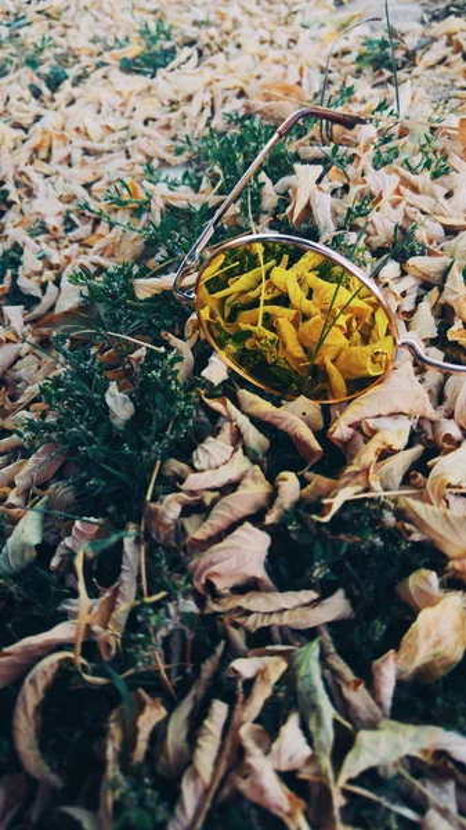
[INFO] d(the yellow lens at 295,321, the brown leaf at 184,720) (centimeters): 9.6
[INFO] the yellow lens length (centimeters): 5.1
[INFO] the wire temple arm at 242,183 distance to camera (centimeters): 23.7
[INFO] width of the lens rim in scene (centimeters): 4.7
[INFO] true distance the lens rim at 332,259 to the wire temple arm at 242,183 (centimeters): 4.4
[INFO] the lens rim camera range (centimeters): 20.6
